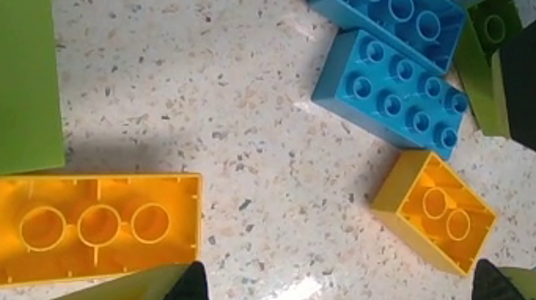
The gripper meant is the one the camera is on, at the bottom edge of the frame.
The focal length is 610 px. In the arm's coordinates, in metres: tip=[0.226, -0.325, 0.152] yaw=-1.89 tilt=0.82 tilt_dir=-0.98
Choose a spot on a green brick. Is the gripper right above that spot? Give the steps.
Green brick: pixel (16, 63)
Spot straight below the gripper: (135, 225)
Error right in the image ≈ -0.038 m
Error up in the image ≈ 0.048 m
Image right, in the arm's axes = (cos(yaw), sin(yaw)) = (cos(-1.89), sin(-1.89)) = (-0.314, -0.949)
Image up, in the arm's axes = (-sin(yaw), cos(yaw)) = (0.949, -0.314)
Move = error right × image right + error up × image up = -0.038 × (-0.314, -0.949) + 0.048 × (0.949, -0.314) = (0.057, 0.021) m
Target = tip + move = (0.226, -0.325) + (0.057, 0.021) = (0.283, -0.304) m
Length of the move = √(0.057² + 0.021²) = 0.061 m
Lined up (within 0.02 m)? 0.061 ≥ 0.02, so no
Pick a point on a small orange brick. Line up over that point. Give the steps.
Small orange brick: pixel (431, 209)
Spot straight below the gripper: (135, 225)
Error right in the image ≈ 0.124 m
Error up in the image ≈ 0.001 m
Image right, in the arm's axes = (cos(yaw), sin(yaw)) = (cos(-1.89), sin(-1.89)) = (-0.314, -0.949)
Image up, in the arm's axes = (-sin(yaw), cos(yaw)) = (0.949, -0.314)
Move = error right × image right + error up × image up = 0.124 × (-0.314, -0.949) + 0.001 × (0.949, -0.314) = (-0.038, -0.118) m
Target = tip + move = (0.226, -0.325) + (-0.038, -0.118) = (0.188, -0.443) m
Length of the move = √((-0.038)² + (-0.118)²) = 0.124 m
Lined up already (within 0.02 m)? 0.124 ≥ 0.02, so no
